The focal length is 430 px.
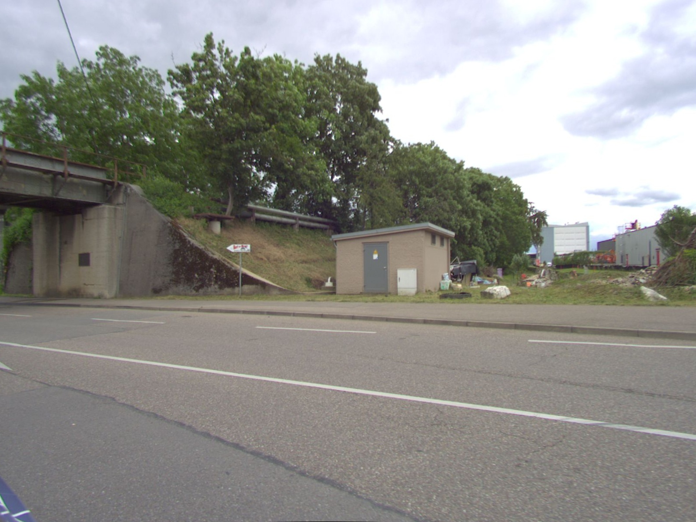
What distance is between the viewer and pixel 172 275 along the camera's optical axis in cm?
1948

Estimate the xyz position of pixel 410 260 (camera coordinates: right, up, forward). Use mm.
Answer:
(2744, 31, 19336)

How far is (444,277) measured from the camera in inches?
906

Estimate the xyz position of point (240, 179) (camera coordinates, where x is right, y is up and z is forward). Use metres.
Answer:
(-5.73, 4.19, 22.89)

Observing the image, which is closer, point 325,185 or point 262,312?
point 262,312

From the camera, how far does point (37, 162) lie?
1818 cm

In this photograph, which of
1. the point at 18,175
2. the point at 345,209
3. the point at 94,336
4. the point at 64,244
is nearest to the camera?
the point at 94,336

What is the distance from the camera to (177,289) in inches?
760

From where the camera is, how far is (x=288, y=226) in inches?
1195

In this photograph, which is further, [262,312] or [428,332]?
[262,312]

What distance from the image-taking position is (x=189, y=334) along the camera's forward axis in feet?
33.3

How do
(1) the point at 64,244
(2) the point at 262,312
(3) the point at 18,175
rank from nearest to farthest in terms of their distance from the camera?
(2) the point at 262,312
(3) the point at 18,175
(1) the point at 64,244

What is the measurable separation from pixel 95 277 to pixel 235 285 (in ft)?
23.6

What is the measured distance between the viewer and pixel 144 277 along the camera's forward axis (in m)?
19.9

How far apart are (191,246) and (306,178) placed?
25.5ft

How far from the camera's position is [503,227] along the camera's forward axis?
68.6 m

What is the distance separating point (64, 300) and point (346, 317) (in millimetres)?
17324

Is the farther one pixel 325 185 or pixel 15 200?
pixel 325 185

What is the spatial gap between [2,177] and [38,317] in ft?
19.5

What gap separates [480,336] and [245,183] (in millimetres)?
17088

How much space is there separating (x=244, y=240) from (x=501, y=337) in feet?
59.1

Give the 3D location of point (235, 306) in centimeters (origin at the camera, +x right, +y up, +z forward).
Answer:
(-423, -166, 1624)

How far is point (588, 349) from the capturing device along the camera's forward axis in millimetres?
6993
